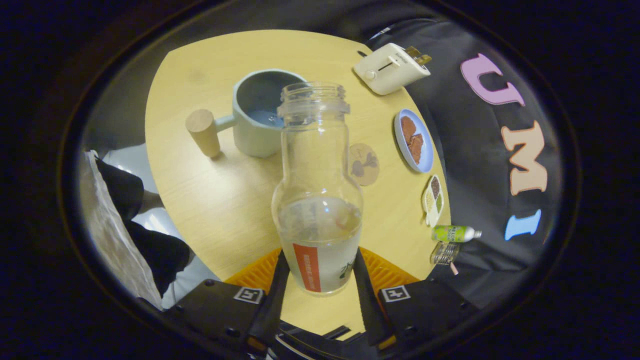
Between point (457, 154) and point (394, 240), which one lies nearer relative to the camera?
point (394, 240)

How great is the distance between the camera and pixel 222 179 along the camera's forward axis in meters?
0.190

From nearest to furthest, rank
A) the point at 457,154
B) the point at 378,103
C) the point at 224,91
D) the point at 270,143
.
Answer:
the point at 270,143 → the point at 224,91 → the point at 378,103 → the point at 457,154

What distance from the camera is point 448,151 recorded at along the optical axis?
0.610 meters

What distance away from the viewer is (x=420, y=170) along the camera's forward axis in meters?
0.361

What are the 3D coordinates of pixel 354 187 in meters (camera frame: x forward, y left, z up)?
(0.097, -0.018, -0.001)

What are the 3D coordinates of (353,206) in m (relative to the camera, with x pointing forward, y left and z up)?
(0.093, -0.017, -0.013)

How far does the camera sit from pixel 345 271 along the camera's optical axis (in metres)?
0.111

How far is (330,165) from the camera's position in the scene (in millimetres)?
85

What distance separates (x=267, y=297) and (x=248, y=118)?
5.44 inches

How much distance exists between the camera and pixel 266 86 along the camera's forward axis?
0.474ft

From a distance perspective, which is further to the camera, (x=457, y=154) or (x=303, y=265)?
(x=457, y=154)

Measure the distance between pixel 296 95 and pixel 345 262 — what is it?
12.5 cm

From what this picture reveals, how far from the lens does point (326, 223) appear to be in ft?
0.283

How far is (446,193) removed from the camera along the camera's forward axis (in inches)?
20.39

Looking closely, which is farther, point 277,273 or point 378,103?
point 378,103

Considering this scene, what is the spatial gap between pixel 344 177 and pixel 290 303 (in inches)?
11.18

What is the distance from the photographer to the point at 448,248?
1.411 feet

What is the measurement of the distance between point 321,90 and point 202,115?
0.091m

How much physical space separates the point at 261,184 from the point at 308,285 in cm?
15.8

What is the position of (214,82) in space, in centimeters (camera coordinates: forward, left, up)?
(17.5, 19.0, 20.8)

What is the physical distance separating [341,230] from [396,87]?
42.0 centimetres

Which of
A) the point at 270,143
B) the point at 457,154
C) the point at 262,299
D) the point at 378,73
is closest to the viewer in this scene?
the point at 262,299
